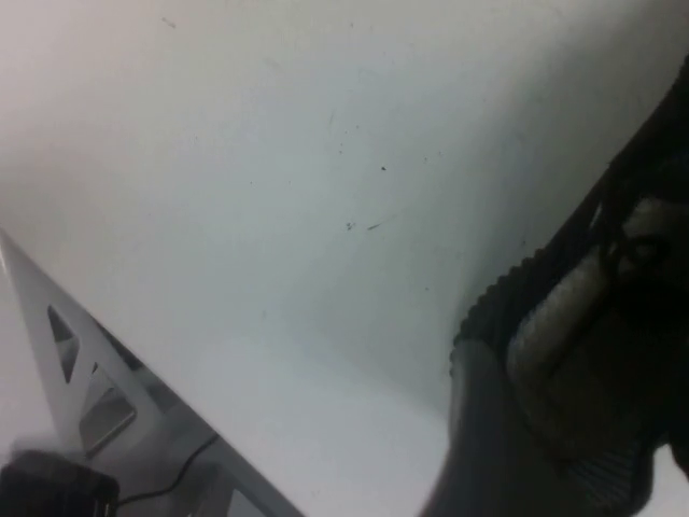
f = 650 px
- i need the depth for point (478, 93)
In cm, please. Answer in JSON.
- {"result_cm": 29.1}
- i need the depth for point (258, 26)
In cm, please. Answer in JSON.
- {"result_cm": 31.7}
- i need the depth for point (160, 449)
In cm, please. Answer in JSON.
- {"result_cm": 34.2}
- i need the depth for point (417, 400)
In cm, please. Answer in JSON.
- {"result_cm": 30.3}
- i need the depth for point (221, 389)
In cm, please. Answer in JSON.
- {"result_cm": 33.0}
